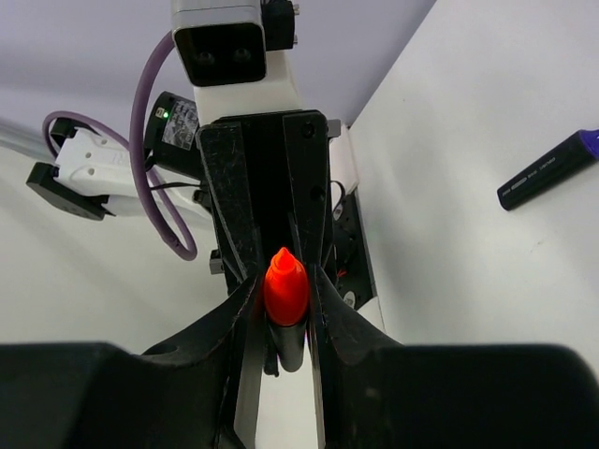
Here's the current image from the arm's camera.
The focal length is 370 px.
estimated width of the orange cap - 15 millimetres
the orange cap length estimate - 28 millimetres
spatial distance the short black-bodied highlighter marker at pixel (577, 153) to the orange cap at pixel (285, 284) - 241 millimetres
